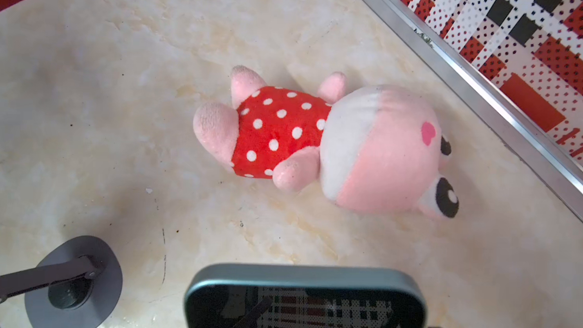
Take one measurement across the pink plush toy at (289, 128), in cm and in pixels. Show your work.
Physical size ≈ 17.7 cm
Opposite edges: (200, 107), (440, 164)
Apparent size = √((440 − 200)² + (164 − 107)²) = 247 px
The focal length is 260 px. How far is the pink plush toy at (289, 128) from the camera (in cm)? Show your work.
Distance from the camera = focal length × physical size / apparent size = 260 × 17.7 / 247 = 18.6 cm
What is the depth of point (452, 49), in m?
0.33
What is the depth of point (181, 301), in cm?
23.0
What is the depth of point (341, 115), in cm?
19.3
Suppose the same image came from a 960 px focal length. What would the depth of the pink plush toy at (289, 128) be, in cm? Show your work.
Distance from the camera = focal length × physical size / apparent size = 960 × 17.7 / 247 = 68.8 cm
